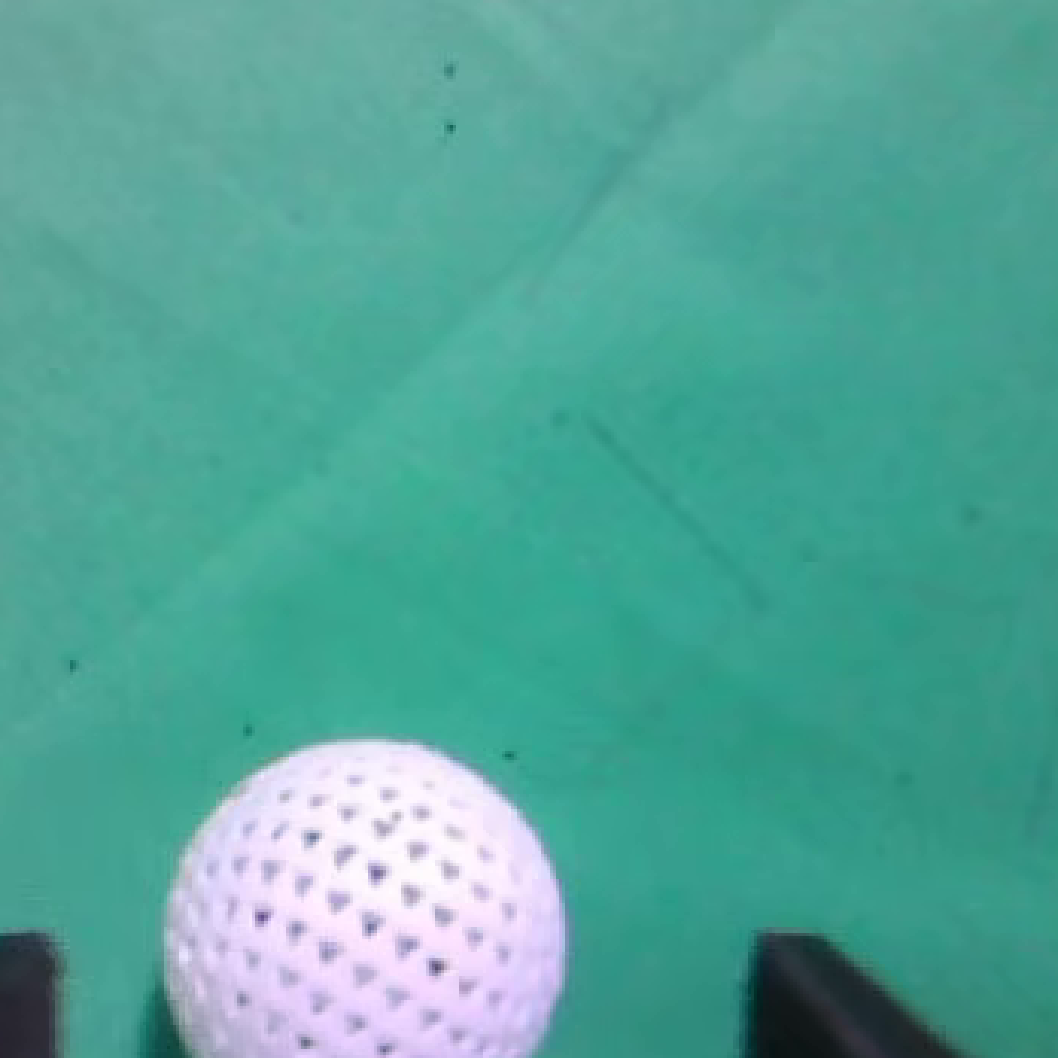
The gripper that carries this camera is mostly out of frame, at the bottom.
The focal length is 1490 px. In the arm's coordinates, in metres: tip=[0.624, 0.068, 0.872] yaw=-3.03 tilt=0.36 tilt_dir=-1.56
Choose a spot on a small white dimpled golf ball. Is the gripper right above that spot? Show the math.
Small white dimpled golf ball: pixel (369, 934)
Going straight down, the gripper lands at: (406, 1010)
Offset right in the picture ≈ -0.003 m
Offset up in the picture ≈ 0.006 m
Picture right, in the arm's axes = (cos(yaw), sin(yaw)) = (cos(-3.03), sin(-3.03)) = (-0.994, -0.111)
Picture up, in the arm's axes = (-sin(yaw), cos(yaw)) = (0.111, -0.994)
Move = offset right × picture right + offset up × picture up = -0.003 × (-0.994, -0.111) + 0.006 × (0.111, -0.994) = (0.004, -0.006) m
Target = tip + move = (0.624, 0.068) + (0.004, -0.006) = (0.628, 0.062) m
Length of the move = √(0.004² + (-0.006)²) = 0.007 m
Lined up (within 0.02 m)? 0.007 < 0.02, so yes
